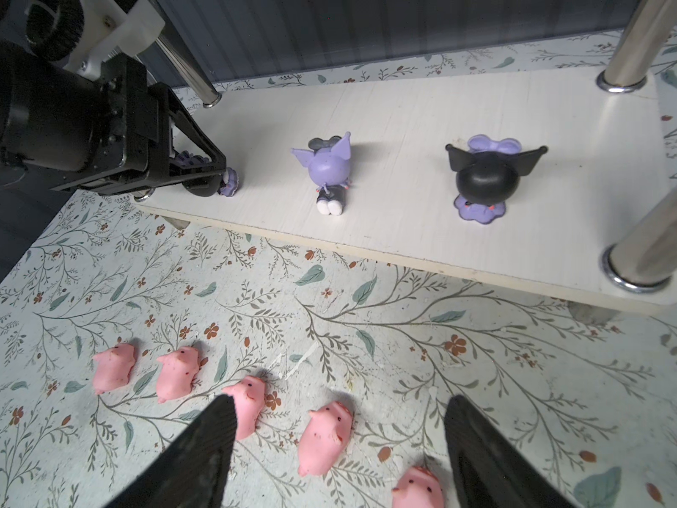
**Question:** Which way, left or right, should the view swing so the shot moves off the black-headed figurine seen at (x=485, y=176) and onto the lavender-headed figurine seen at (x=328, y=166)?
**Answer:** Left

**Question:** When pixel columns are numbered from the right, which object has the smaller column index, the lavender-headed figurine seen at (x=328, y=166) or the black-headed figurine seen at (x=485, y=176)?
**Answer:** The black-headed figurine

